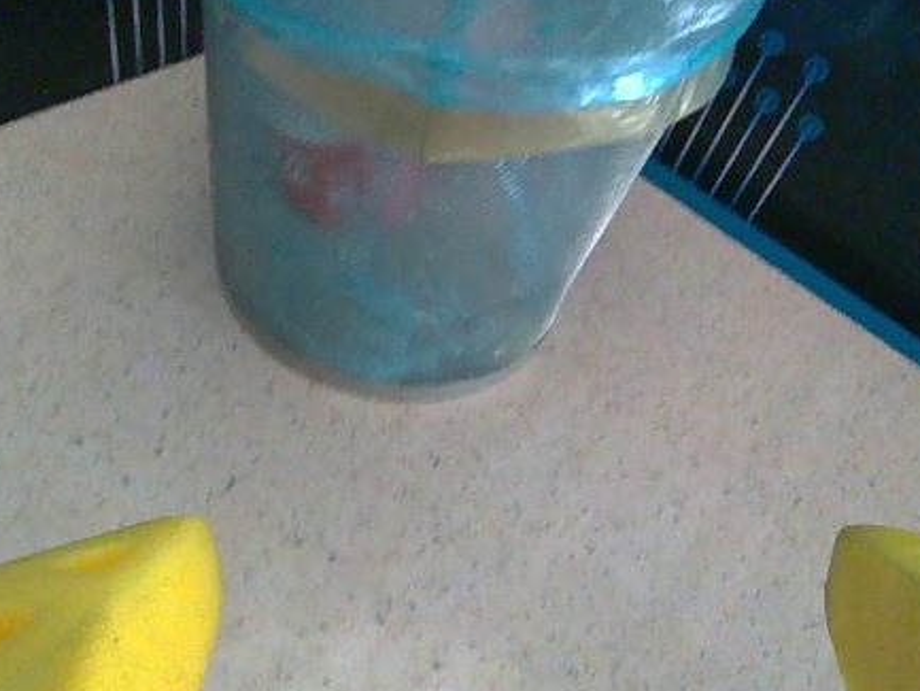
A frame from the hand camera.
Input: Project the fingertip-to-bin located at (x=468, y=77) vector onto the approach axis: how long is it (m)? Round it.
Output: about 0.21 m
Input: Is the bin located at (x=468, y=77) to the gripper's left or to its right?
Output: left
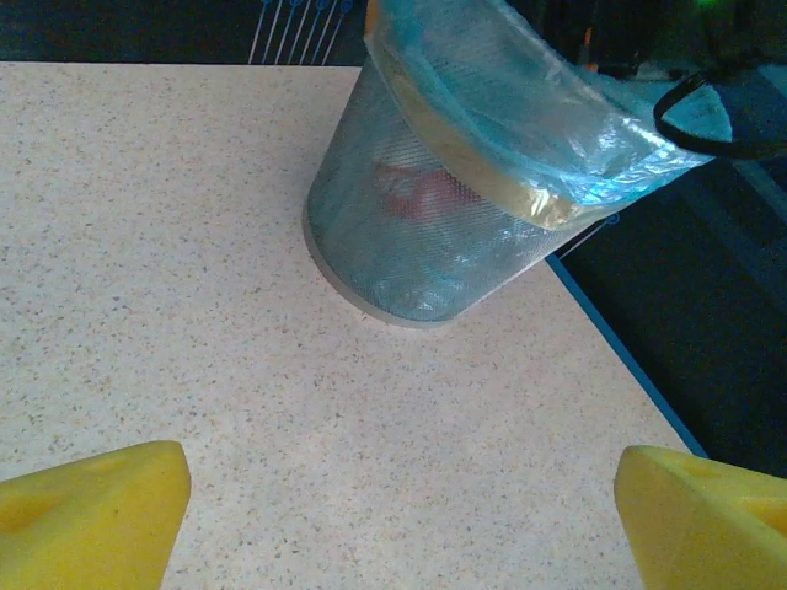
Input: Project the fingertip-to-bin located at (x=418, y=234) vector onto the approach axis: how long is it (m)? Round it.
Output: about 0.29 m
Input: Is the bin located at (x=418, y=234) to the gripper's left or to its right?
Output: right
